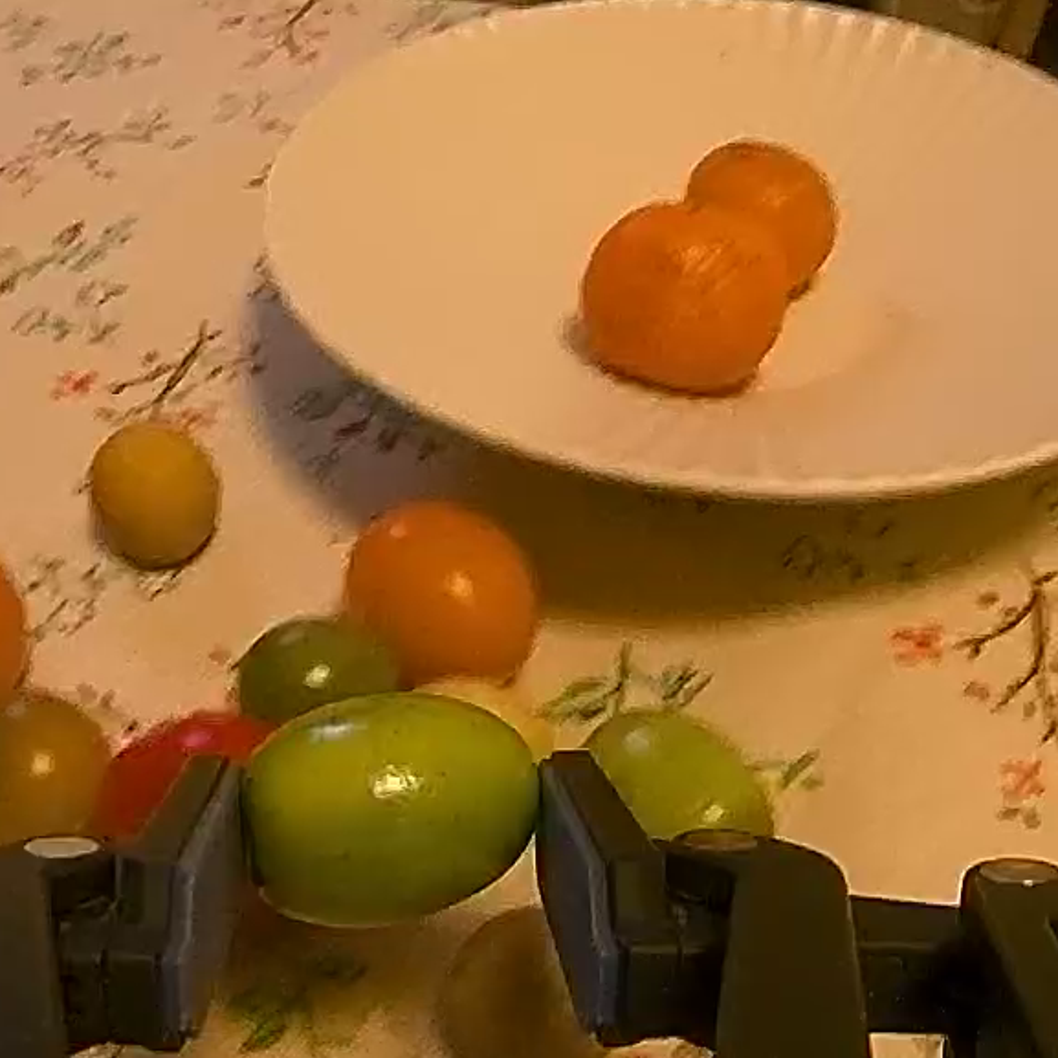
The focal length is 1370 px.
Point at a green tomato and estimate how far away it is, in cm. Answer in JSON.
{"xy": [391, 811], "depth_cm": 14.0}
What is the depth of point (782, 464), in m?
0.235
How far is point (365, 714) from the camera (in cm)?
14.8
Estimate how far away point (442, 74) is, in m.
0.347
